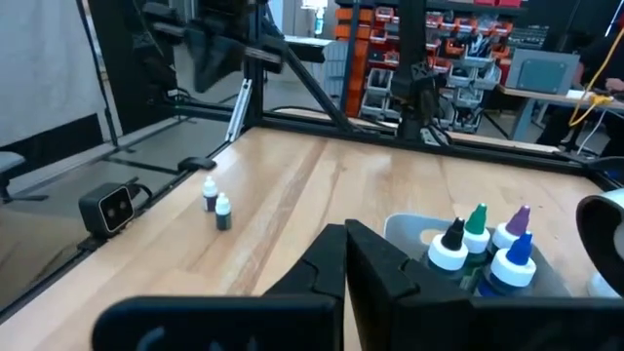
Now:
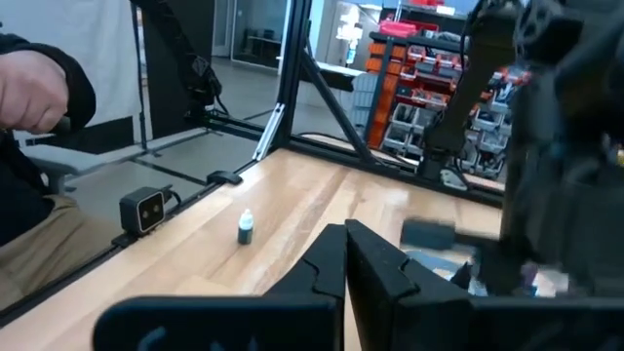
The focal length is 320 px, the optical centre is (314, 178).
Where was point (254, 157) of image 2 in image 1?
[227, 138]
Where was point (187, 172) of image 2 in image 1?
[164, 164]
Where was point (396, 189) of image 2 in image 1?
[377, 154]
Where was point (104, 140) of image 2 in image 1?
[71, 142]
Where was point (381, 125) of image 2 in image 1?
[357, 93]
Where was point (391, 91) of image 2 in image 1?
[363, 57]
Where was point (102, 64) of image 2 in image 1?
[53, 60]
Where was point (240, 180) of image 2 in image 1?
[213, 165]
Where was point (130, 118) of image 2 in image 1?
[94, 116]
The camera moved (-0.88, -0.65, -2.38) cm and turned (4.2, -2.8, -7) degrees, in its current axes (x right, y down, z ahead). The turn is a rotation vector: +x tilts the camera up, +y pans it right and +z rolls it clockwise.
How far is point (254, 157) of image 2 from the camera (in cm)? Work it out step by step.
In image 1: (227, 138)
Lens distortion: small
With the camera's turn undone = (227, 138) rotated by (-4.2, 2.8, 7) degrees = (248, 153)
Disparity in x = 248 - 254 = -6 px, too small to triangulate
Depth by eye ≈ 68.8 cm
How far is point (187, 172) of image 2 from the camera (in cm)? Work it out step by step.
In image 1: (164, 164)
Lens distortion: small
With the camera's turn undone = (164, 164) rotated by (-4.2, 2.8, 7) degrees = (184, 171)
Disparity in x = 184 - 187 = -3 px, too small to triangulate
Depth by eye ≈ 236.3 cm
